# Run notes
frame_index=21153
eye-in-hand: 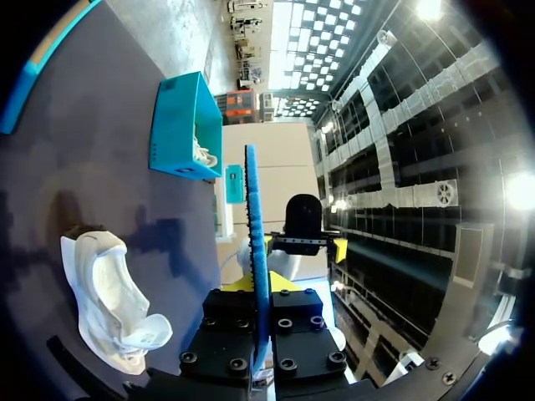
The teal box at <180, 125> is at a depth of 0.40 m.
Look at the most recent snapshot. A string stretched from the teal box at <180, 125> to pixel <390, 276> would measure 5.66 m.
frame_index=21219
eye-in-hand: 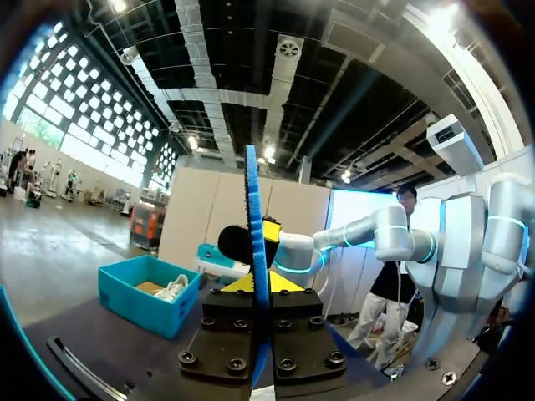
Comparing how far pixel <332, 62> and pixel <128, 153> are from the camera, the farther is pixel <128, 153>.
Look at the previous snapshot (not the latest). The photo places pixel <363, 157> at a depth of 5.48 m.
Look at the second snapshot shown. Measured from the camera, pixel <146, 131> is 6.17 m away.
